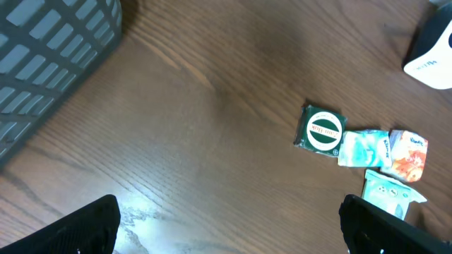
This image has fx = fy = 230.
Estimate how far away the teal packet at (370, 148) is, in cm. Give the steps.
Actual size: about 7.5 cm
Endpoints: (340, 148), (390, 148)
Size in pixels = 390 - 340 = 50 px
Depth = focal length * actual size / size in pixels = 230 * 7.5 / 50 = 34.5 cm
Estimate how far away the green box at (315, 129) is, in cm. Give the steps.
Actual size: about 6.5 cm
Endpoints: (299, 125), (342, 136)
Size in pixels = sqrt((342 - 299)^2 + (136 - 125)^2) = 44 px
Depth = focal length * actual size / size in pixels = 230 * 6.5 / 44 = 34.0 cm
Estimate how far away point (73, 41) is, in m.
0.221
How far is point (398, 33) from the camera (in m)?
0.395
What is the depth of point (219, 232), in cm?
32.3
